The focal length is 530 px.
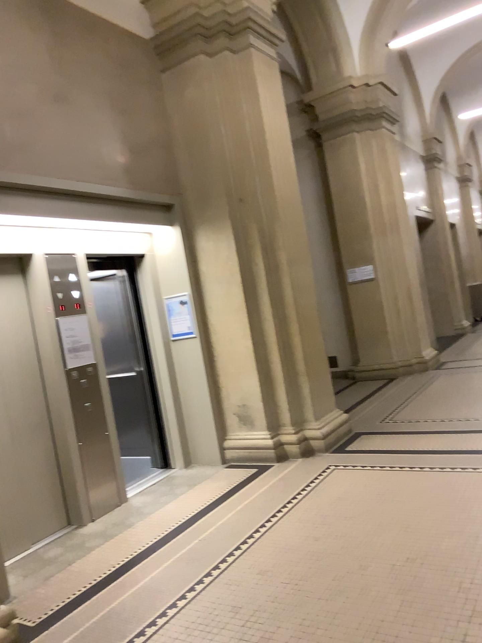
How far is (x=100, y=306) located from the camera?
475cm

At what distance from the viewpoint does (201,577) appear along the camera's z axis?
9.84 feet

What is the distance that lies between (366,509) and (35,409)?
2594 millimetres

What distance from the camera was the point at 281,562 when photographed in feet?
9.88

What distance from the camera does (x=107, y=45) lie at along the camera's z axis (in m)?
4.69

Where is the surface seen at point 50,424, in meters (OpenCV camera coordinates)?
(-1.52, 0.88, 4.27)

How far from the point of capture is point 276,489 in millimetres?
4215

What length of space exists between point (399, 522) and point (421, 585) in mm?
706

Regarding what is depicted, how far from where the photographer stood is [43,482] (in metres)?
4.13

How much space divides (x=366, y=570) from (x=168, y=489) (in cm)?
229

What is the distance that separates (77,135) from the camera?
13.9 feet

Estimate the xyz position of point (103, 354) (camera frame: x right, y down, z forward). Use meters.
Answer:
(-1.22, 0.35, 4.73)

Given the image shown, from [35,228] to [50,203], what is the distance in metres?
0.26

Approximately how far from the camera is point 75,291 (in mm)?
4469

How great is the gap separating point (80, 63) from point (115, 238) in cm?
147

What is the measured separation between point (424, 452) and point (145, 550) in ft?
7.91

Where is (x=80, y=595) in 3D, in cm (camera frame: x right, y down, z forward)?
(-90, 159, 302)

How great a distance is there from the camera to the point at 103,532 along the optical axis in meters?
3.98
